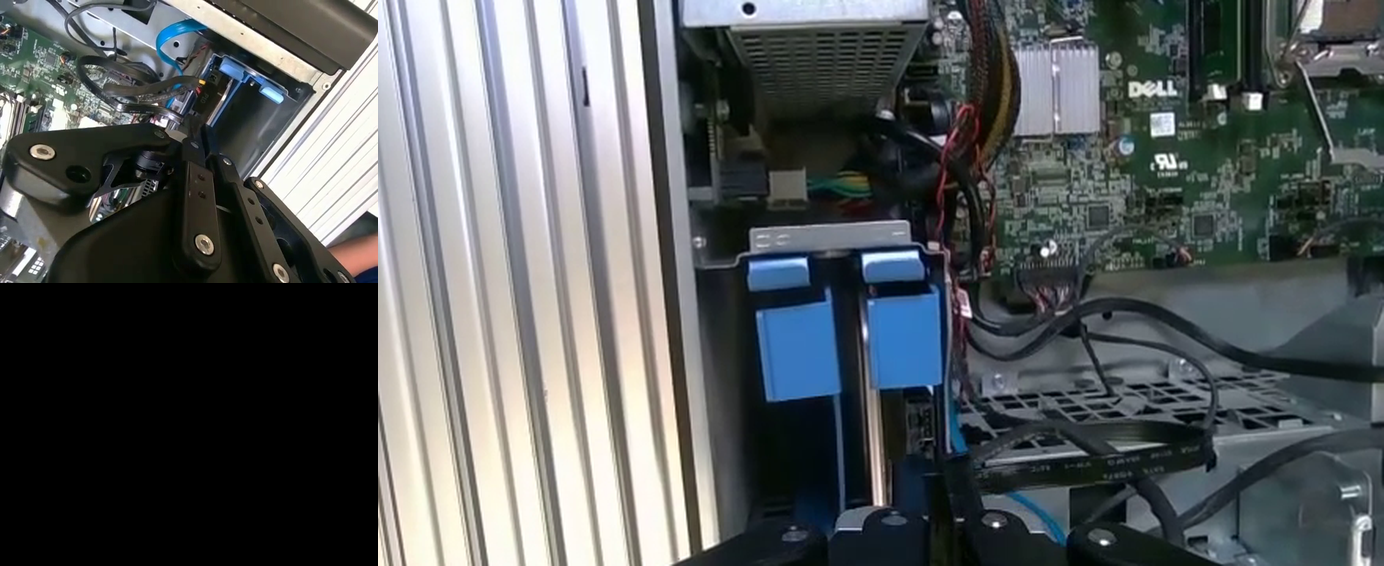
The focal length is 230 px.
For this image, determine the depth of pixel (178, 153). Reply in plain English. The camera sees pixel (178, 153) at a depth of 11 centimeters.
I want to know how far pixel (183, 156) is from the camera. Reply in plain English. The range from the camera to pixel (183, 156) is 11 centimeters.
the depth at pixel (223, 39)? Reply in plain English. The distance from the camera to pixel (223, 39) is 15 centimeters.
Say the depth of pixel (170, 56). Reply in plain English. Pixel (170, 56) sits 21 centimeters from the camera.
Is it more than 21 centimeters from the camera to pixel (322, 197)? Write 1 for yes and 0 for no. 1
